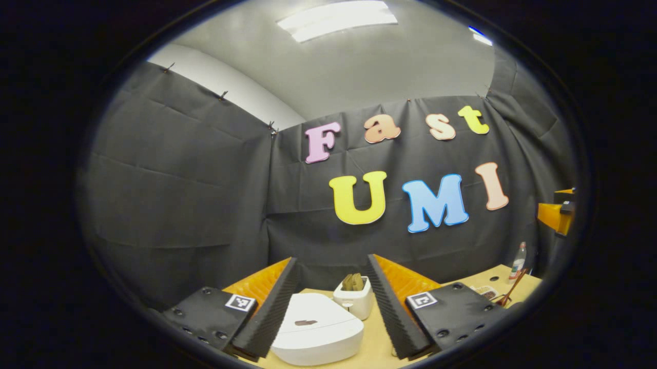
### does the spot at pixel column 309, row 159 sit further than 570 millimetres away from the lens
yes

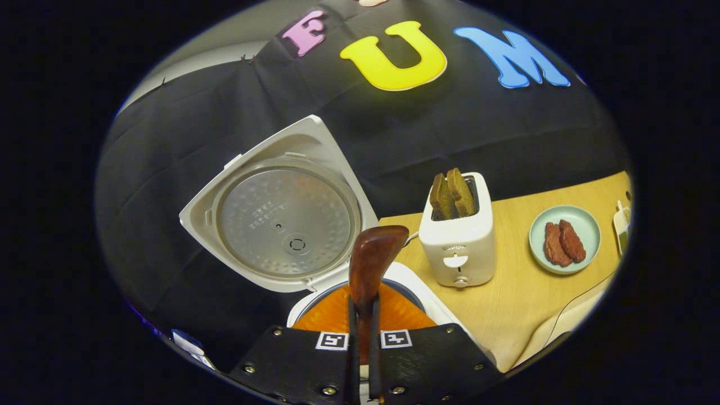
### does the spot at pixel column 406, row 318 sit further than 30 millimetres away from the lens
yes

